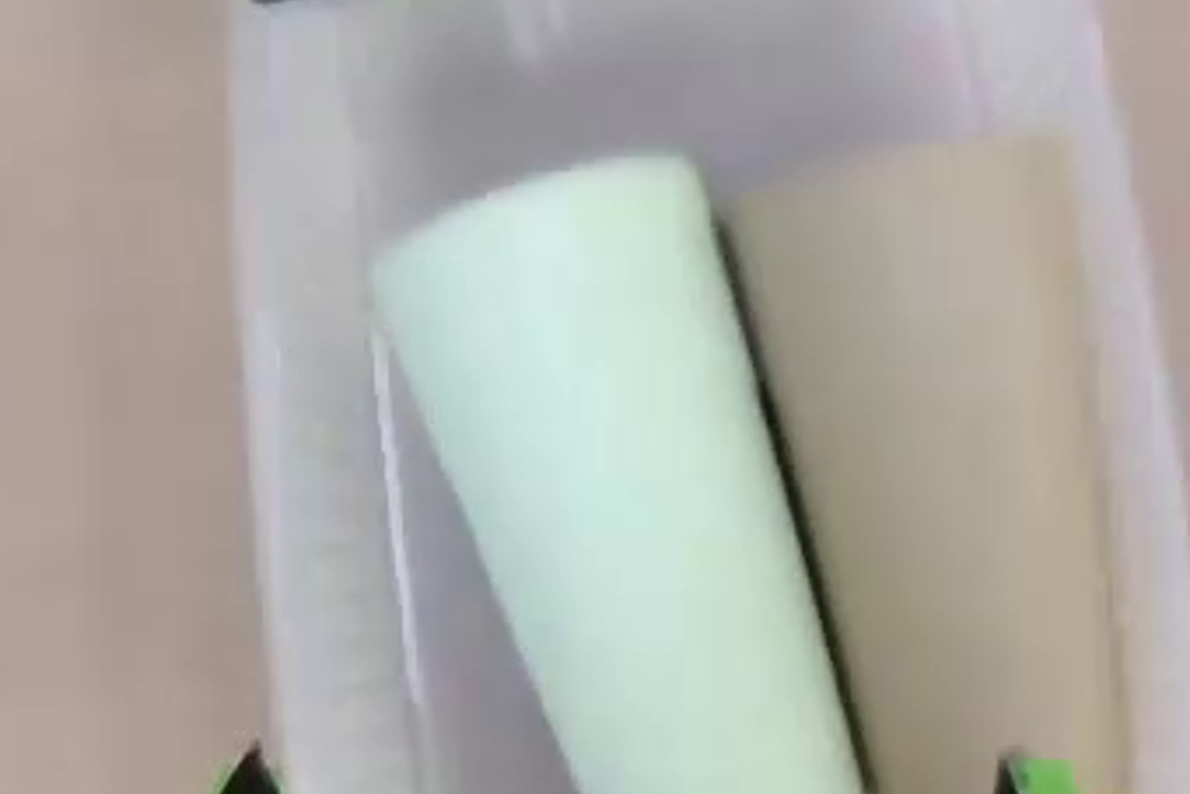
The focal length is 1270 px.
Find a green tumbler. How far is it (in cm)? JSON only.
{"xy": [607, 508], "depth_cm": 26.1}
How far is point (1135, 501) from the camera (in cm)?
28.0
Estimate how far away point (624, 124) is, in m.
0.367
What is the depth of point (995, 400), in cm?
26.3
